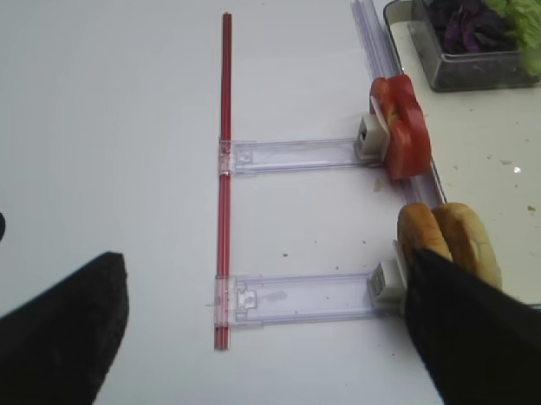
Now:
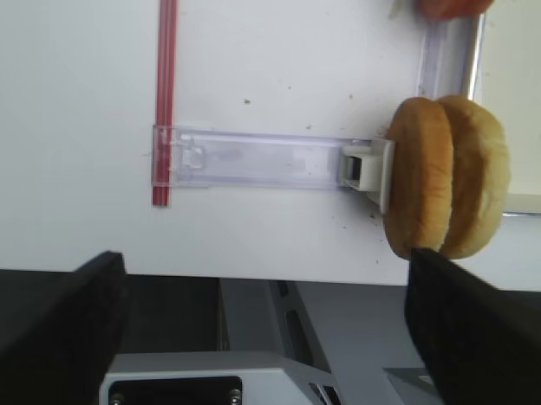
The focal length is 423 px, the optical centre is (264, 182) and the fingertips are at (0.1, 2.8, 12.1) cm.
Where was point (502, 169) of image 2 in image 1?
[476, 221]
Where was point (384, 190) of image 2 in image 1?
[405, 283]
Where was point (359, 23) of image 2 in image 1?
[355, 196]
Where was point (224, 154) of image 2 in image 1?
[271, 296]
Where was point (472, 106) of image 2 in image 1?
[444, 205]
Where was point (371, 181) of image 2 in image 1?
[393, 276]
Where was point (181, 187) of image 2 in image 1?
[239, 326]
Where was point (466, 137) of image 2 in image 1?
[446, 219]
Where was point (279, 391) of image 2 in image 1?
out of view
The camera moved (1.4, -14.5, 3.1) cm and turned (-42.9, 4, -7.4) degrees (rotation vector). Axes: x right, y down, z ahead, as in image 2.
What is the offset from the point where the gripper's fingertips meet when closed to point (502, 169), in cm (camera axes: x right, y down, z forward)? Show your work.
Match in image 1: (476, 221)
Lens distortion: small
Without the rotation = (476, 221) rotated by (42.9, -4, 7.4) degrees = (496, -102)
Disparity in y = -102 - 169 = -271 px
Pixels from centre = -102 - 182 = -284 px
Depth = (focal length * move down - pixels from centre * move ahead) / disparity = (423 * (-14.5) - (-284) * 3.1) / (-271) = (-6133.5 - (-880.4)) / (-271) = -5253.1 / (-271) = 19.4 cm
Right of the camera = (x - centre x) * depth / focal length = (502 - 264) * 19.4 / 423 = 10.9 cm
Down from the camera = (y - centre y) * depth / focal length = (169 - 182) * 19.4 / 423 = -0.6 cm
Offset = (right, down, depth) - fingertips = (10.9, -0.6, 19.4) - (0.1, 2.8, 12.1) = (10.8, -3.4, 7.3) cm
Between the fingers? no
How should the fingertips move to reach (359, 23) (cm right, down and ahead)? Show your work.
Match in image 1: (355, 196)
Lens distortion: small
Without the rotation = (355, 196) rotated by (42.9, -4, 7.4) degrees = (368, -166)
Disparity in y = -166 - 23 = -189 px
Pixels from centre = -166 - 182 = -348 px
Depth = (focal length * move down - pixels from centre * move ahead) / disparity = (423 * (-14.5) - (-348) * 3.1) / (-189) = (-6133.5 - (-1078.8)) / (-189) = -5054.7 / (-189) = 26.7 cm
Right of the camera ~ 5.9 cm
Down from the camera ~ -9.9 cm
Offset = (right, down, depth) - fingertips = (5.9, -9.9, 26.7) - (0.1, 2.8, 12.1) = (5.8, -12.7, 14.6) cm
Between the fingers? no
